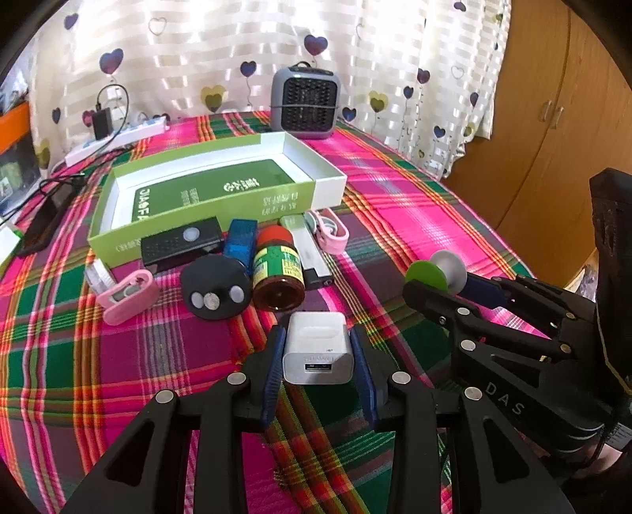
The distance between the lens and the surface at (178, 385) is 11.1 cm.
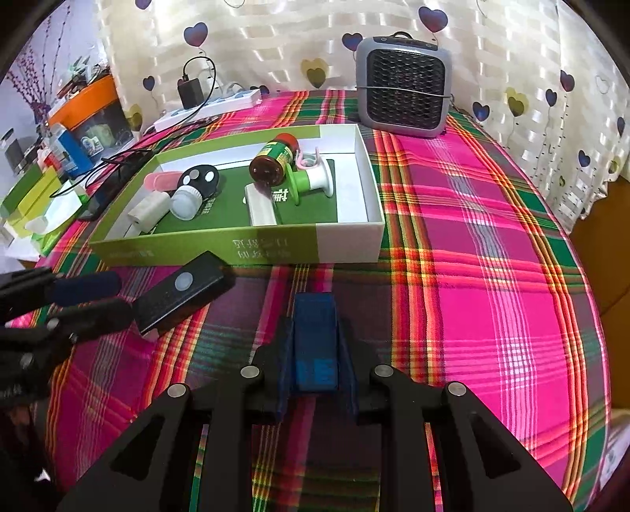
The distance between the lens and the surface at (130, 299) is 14.8 cm.
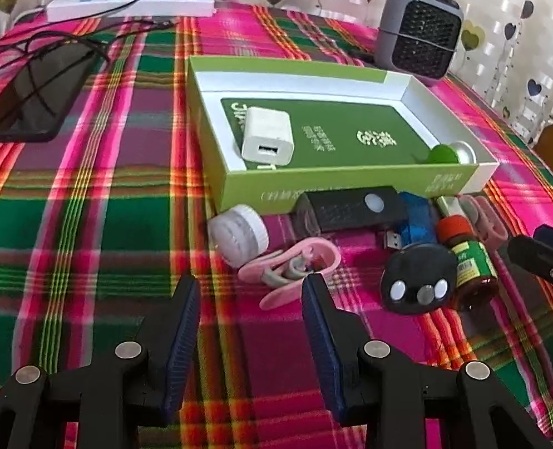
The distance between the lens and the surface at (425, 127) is 32.4 cm.
